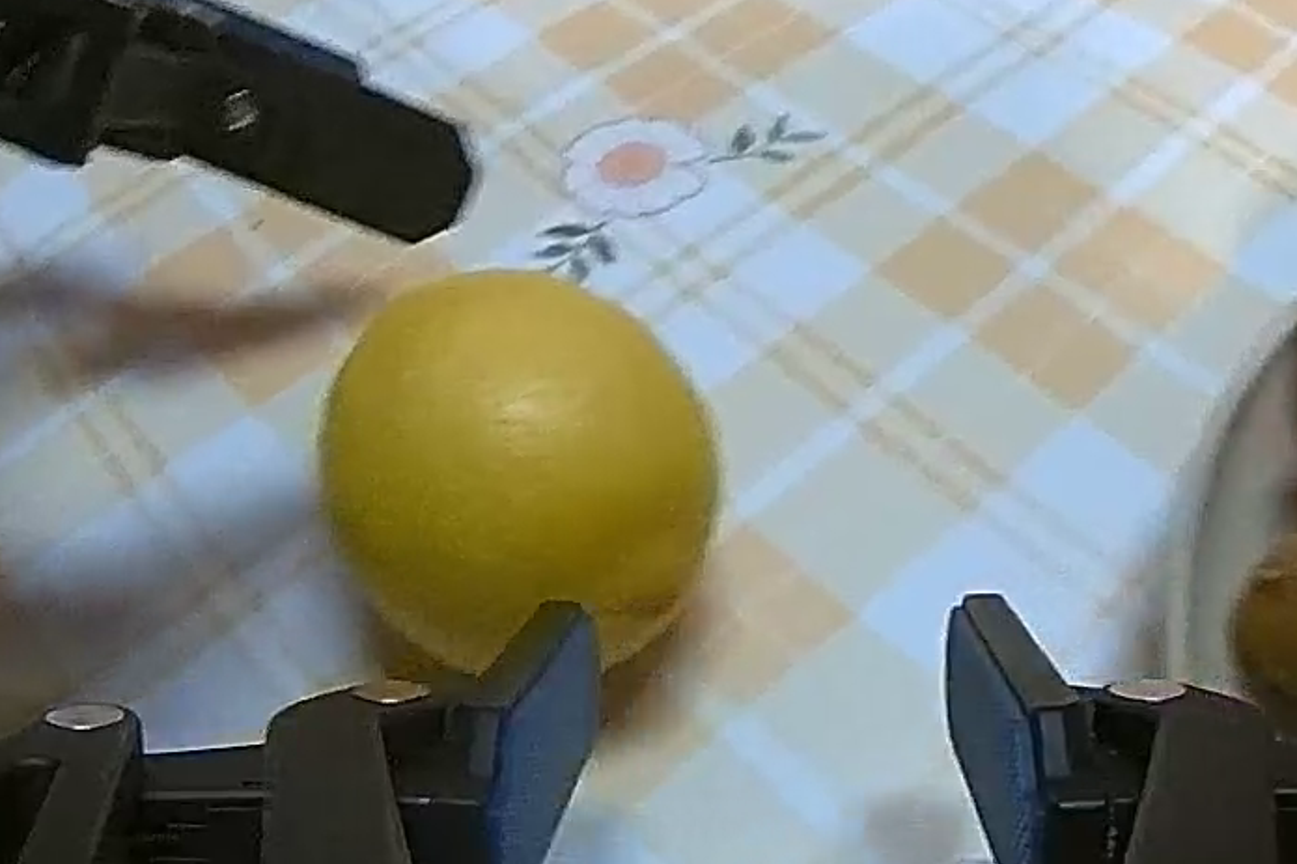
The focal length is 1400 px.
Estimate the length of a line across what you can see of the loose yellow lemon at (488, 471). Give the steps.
Real size ≈ 5.4 cm
Edges: (318, 479), (721, 462)
Apparent size = √((721 - 318)² + (479 - 462)²) = 403 px
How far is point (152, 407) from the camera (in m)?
0.243
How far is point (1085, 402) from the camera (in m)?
0.237
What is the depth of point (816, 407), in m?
0.239
